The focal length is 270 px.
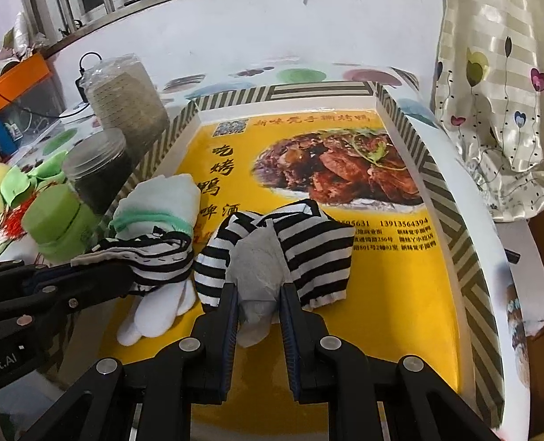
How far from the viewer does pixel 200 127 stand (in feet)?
1.039

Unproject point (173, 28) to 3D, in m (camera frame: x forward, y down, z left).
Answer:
(0.461, -0.426, 0.209)

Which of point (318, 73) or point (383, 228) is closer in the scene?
point (383, 228)

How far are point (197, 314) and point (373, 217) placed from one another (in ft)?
0.420

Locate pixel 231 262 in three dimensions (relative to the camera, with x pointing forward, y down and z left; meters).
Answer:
(0.127, 0.020, 0.019)

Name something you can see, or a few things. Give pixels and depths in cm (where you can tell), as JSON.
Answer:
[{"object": "black-and-white striped sock", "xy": [311, 249], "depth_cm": 13.6}, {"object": "green band", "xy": [151, 219]}, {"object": "yellow printed tray", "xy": [390, 324], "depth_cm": 12.6}]

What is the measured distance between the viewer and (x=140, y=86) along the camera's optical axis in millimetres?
233

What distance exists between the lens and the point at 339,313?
13.5 centimetres

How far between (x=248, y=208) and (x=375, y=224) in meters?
0.090

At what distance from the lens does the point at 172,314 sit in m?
0.137

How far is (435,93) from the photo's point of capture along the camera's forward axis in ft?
1.607

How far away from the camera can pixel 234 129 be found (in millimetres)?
293

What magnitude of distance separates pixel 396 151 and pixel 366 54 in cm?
38.8

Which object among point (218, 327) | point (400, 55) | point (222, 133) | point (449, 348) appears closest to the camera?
point (218, 327)

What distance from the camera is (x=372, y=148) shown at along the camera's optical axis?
0.232m

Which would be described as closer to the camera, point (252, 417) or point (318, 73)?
point (252, 417)

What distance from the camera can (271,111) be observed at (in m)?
0.306

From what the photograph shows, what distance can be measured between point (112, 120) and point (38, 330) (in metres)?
0.230
